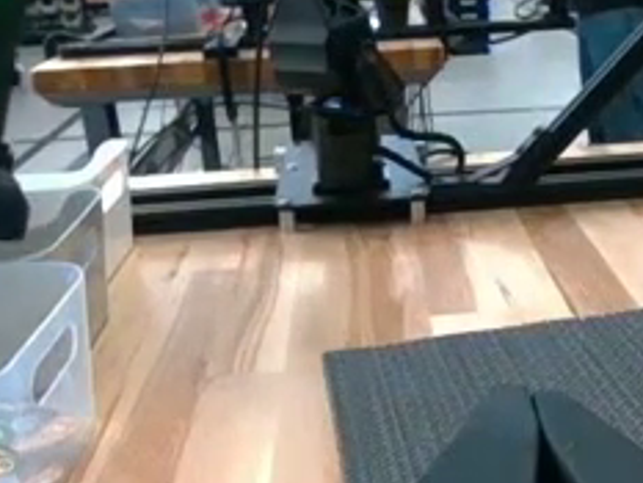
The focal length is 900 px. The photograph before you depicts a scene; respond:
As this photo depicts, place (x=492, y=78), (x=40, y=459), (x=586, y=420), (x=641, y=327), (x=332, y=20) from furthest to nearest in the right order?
(x=492, y=78) → (x=332, y=20) → (x=641, y=327) → (x=40, y=459) → (x=586, y=420)

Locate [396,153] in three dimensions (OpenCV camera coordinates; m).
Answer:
(0.067, -0.077, 0.786)

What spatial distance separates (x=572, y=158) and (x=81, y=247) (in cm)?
44.6

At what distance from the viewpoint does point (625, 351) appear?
492mm

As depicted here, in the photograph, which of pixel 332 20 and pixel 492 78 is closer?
pixel 332 20

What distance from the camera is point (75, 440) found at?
0.460m

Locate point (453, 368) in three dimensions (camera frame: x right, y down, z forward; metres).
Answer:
(0.075, 0.072, 0.497)

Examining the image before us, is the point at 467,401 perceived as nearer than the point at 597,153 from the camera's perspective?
Yes

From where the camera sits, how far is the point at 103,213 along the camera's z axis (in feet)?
2.036

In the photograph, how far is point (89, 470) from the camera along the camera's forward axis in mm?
447

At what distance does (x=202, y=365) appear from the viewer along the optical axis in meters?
0.540

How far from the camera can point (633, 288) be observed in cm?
57.5

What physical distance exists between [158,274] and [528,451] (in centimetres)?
62.5

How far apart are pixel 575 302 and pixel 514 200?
8.56 inches

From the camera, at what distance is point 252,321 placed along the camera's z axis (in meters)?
0.593

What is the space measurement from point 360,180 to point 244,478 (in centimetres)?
38.8

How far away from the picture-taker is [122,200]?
725mm

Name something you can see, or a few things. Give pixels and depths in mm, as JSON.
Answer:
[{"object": "table", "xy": [222, 385], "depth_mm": 514}]
